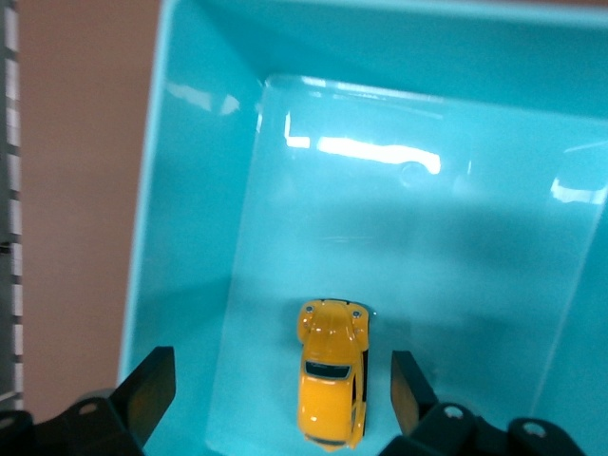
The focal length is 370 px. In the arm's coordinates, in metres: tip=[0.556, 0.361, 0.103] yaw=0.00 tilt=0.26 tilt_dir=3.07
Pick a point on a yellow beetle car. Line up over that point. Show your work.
Yellow beetle car: pixel (332, 325)
Going straight down, the gripper lands at: (323, 317)
Offset right in the image ~ 0.006 m
Offset up in the image ~ -0.004 m
Image right, in the arm's axes = (cos(yaw), sin(yaw)) = (cos(0.00), sin(0.00)) = (1.000, 0.000)
Image up, in the arm's axes = (-sin(yaw), cos(yaw)) = (0.000, 1.000)
Move = offset right * image right + offset up * image up = 0.006 * (1.000, 0.000) + (-0.004) * (0.000, 1.000) = (0.006, -0.004) m
New position = tip + move = (0.556, 0.361) + (0.006, -0.004) = (0.562, 0.357) m
Distance to move = sqrt(0.006**2 + (-0.004)**2) = 0.007 m
Lined up before moving (within 0.02 m)? 0.007 < 0.02, so yes
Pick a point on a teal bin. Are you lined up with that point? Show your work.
Teal bin: pixel (391, 156)
Going straight down, the gripper lands at: (323, 317)
Offset right in the image ~ 0.043 m
Offset up in the image ~ 0.107 m
Image right, in the arm's axes = (cos(yaw), sin(yaw)) = (cos(0.00), sin(0.00)) = (1.000, 0.000)
Image up, in the arm's axes = (-sin(yaw), cos(yaw)) = (0.000, 1.000)
Move = offset right * image right + offset up * image up = 0.043 * (1.000, 0.000) + 0.107 * (0.000, 1.000) = (0.043, 0.107) m
New position = tip + move = (0.556, 0.361) + (0.043, 0.107) = (0.599, 0.468) m
Distance to move = sqrt(0.043**2 + 0.107**2) = 0.115 m
Lined up (within 0.02 m)? 0.115 >= 0.02, so no
